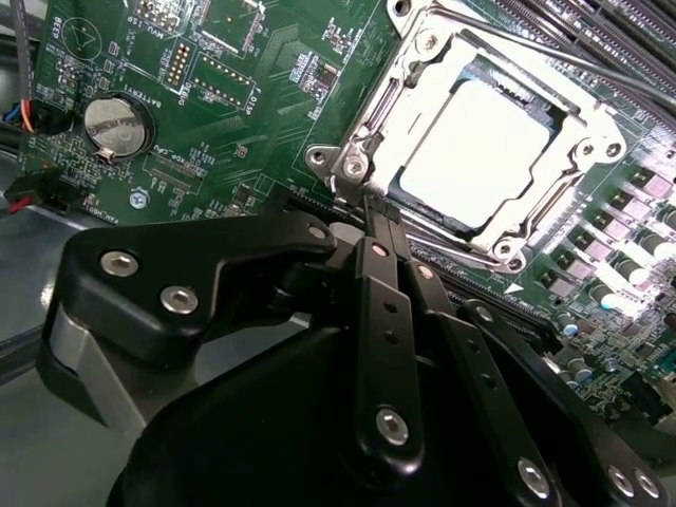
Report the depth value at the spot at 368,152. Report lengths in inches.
5.8
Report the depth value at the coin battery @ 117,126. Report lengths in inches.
5.5
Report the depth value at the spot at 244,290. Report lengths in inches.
4.0
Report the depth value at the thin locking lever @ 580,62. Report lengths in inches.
5.4
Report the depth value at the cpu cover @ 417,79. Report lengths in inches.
5.3
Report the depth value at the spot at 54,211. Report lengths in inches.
6.0
